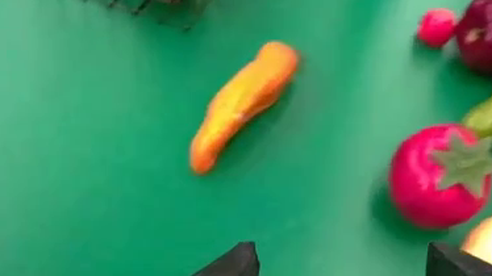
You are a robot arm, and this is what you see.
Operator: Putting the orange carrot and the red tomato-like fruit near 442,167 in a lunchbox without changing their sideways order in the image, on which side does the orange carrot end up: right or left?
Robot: left
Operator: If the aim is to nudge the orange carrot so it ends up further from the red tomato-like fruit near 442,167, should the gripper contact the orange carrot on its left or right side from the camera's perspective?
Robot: right
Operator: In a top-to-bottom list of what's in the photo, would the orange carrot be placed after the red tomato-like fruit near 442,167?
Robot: no
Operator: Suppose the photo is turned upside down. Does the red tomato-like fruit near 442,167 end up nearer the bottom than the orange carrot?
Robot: no
